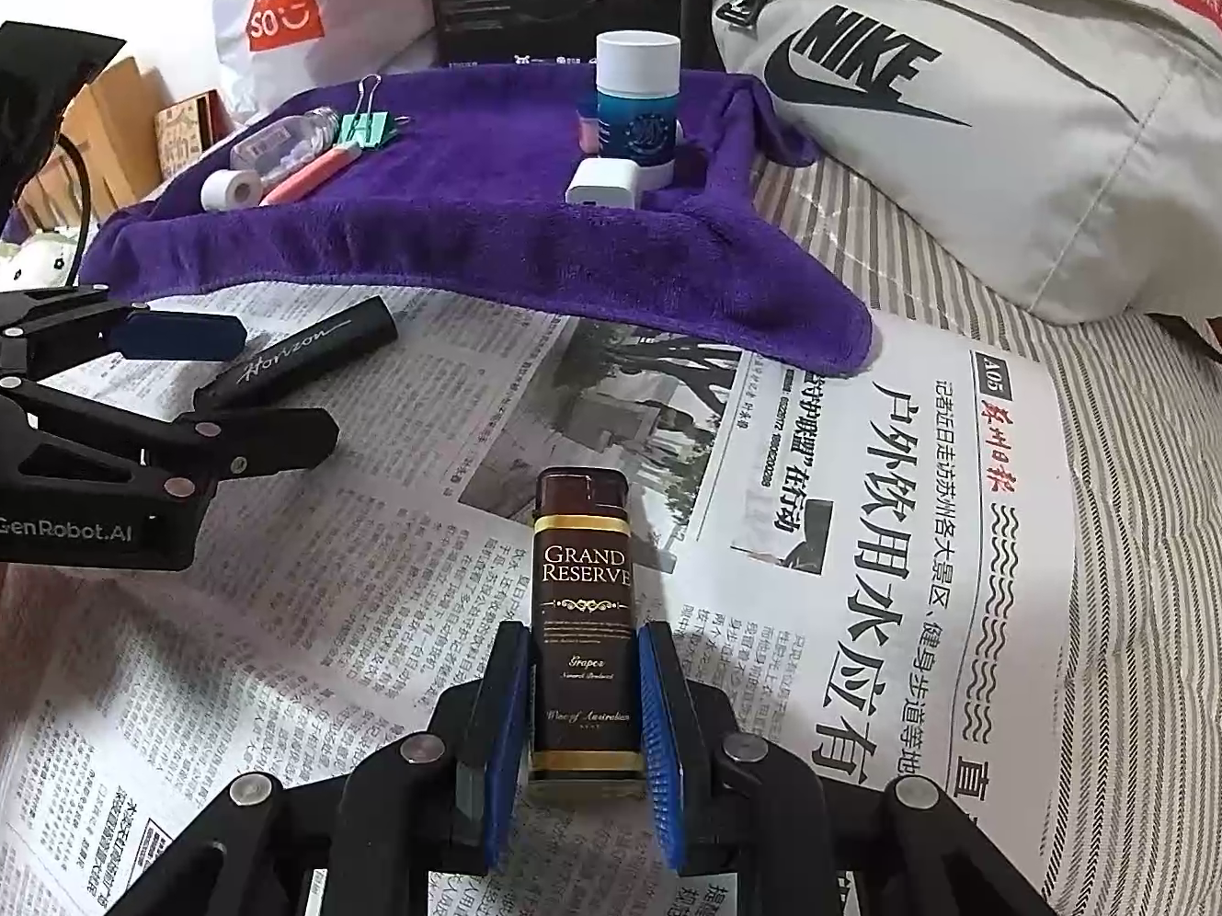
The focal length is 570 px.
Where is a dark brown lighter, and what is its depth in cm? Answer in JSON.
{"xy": [585, 704], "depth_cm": 10.7}
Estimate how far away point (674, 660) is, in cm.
10.2
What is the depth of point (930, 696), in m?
0.111
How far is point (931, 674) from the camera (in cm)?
11.4
